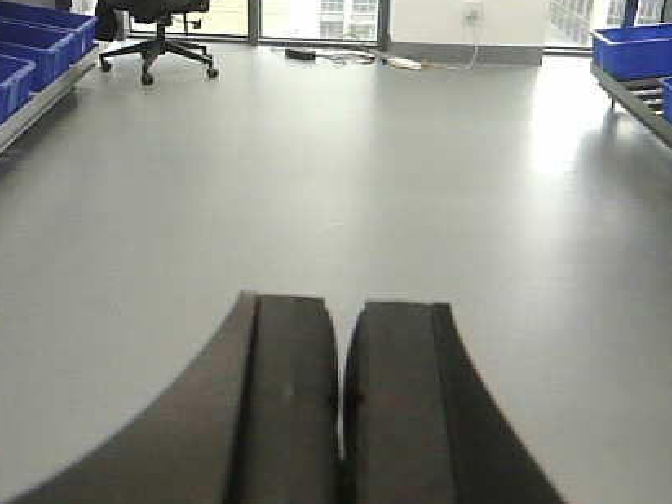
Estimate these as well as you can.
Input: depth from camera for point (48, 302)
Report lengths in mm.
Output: Roughly 2019 mm
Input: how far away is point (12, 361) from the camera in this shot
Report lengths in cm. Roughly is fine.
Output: Roughly 179 cm
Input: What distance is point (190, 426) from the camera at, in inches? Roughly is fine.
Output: Roughly 3 in
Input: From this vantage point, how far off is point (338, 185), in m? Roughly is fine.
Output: Roughly 2.84 m
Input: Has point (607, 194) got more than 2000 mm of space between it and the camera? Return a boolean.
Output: True
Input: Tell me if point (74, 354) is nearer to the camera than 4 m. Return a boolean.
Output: True
